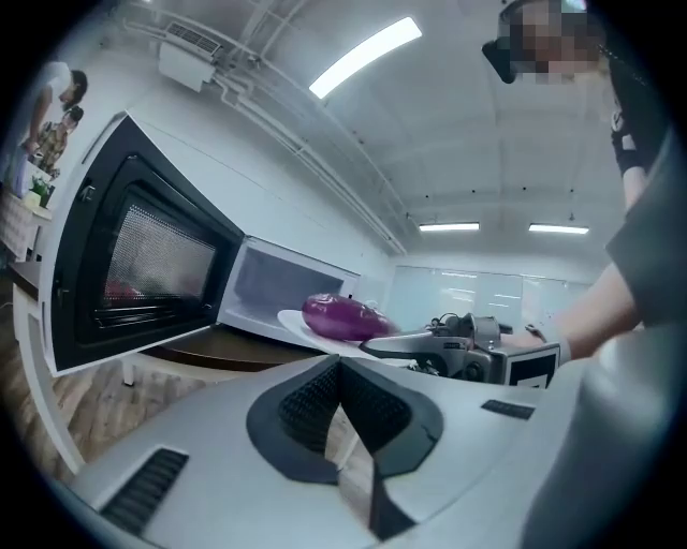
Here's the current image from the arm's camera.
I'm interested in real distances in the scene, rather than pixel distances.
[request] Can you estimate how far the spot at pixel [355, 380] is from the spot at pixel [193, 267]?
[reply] 325 millimeters.
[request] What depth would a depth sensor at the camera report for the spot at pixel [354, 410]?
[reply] 81 millimeters.
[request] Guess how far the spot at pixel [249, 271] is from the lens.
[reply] 558 millimeters.
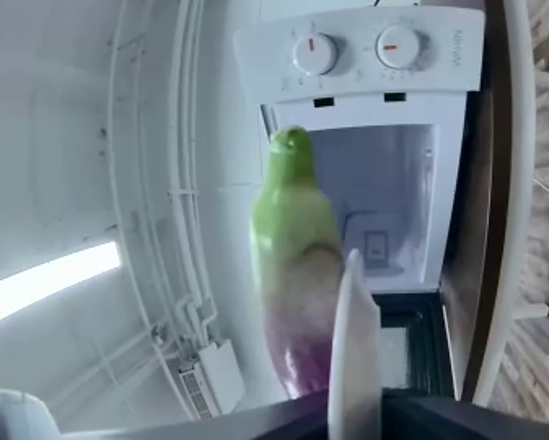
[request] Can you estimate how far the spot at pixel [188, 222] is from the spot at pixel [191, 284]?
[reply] 630 millimeters.
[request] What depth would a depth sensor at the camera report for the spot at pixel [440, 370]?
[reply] 259 millimeters.
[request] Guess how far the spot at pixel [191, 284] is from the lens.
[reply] 2654 millimeters.
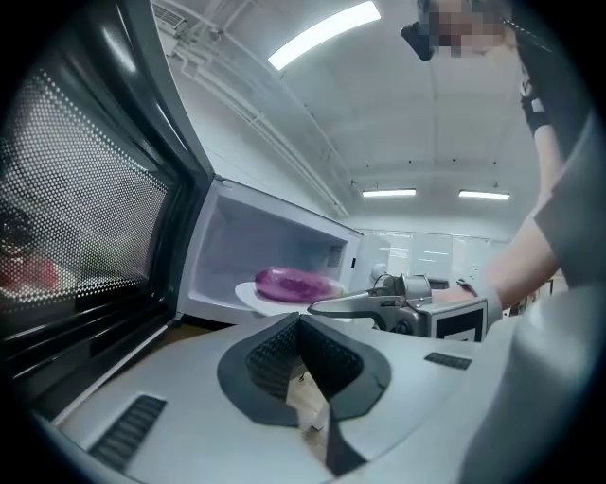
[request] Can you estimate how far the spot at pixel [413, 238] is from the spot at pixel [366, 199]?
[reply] 1892 millimeters.
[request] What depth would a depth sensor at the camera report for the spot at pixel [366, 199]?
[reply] 4373 millimeters.
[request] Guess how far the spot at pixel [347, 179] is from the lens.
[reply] 3680 millimeters.
